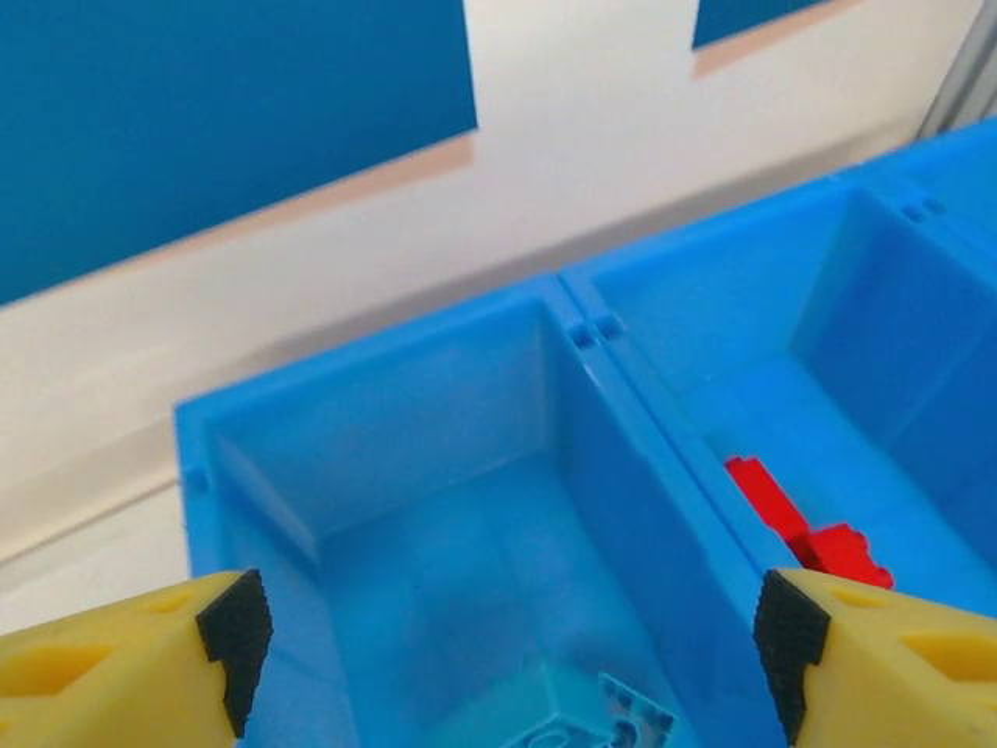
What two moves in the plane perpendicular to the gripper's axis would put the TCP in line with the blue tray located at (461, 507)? 0.02 m left / 0.12 m down.
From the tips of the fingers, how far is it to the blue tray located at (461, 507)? 0.21 m.
